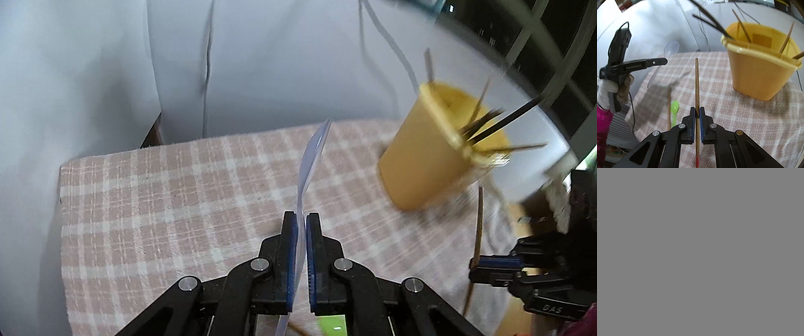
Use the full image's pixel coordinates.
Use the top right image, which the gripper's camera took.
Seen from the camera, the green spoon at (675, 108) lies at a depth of 22.2cm.
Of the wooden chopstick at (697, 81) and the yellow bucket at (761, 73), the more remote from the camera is the wooden chopstick.
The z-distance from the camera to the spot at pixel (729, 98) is 19.7cm.
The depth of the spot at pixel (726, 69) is 24.8cm.
